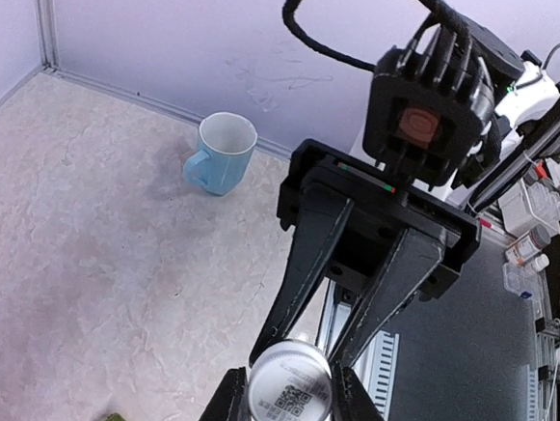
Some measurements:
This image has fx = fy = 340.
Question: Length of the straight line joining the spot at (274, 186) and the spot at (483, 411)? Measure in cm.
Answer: 53.9

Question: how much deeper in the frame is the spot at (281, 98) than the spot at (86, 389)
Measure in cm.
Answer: 28.4

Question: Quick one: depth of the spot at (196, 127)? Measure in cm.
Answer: 60.2

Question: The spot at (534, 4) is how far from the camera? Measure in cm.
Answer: 33.7

